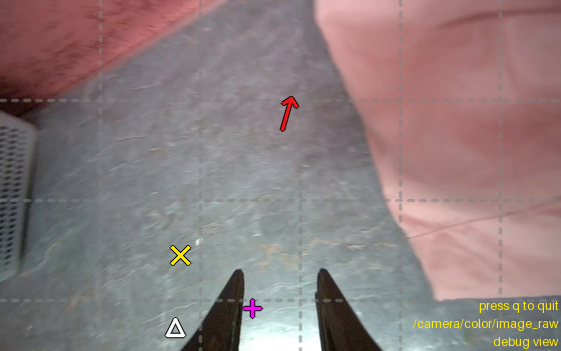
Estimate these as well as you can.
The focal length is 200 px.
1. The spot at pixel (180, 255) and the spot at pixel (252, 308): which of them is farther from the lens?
the spot at pixel (180, 255)
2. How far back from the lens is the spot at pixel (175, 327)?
243 mm
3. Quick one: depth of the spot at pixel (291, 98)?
213 mm
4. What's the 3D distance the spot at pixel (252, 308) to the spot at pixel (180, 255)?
111 mm
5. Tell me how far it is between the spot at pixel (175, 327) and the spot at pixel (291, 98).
293 mm
